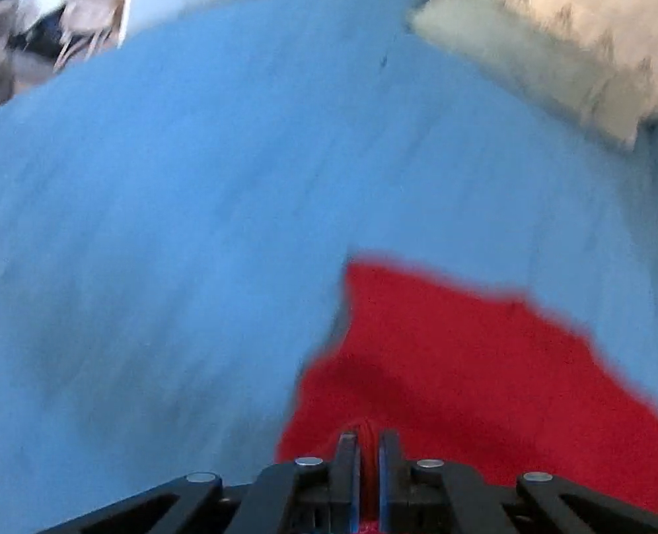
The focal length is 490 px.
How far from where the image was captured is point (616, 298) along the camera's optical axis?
656 millimetres

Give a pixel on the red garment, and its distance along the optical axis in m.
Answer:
(478, 393), 0.446 m

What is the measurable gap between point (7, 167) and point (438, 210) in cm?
53.3

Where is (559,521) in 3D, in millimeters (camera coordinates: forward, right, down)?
(69, 39, 43)

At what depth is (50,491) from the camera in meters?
0.276

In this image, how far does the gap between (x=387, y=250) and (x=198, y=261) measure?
21.1 centimetres

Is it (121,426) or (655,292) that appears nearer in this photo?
(121,426)

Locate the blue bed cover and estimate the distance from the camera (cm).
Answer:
(113, 241), 43.5 cm

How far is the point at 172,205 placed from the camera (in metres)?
0.489

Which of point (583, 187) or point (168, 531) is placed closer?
point (168, 531)

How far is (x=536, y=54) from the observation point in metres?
1.112

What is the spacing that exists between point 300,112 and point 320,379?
1.399ft

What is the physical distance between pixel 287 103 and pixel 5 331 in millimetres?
495

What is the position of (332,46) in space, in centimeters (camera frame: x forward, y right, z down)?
(88.2, -0.1, -42.8)

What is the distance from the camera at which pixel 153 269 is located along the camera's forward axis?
1.410 ft

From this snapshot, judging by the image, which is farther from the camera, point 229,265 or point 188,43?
point 188,43

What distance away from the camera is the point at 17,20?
82.6 cm

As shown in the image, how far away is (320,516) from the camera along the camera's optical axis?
0.094 meters

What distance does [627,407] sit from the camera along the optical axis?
0.503m
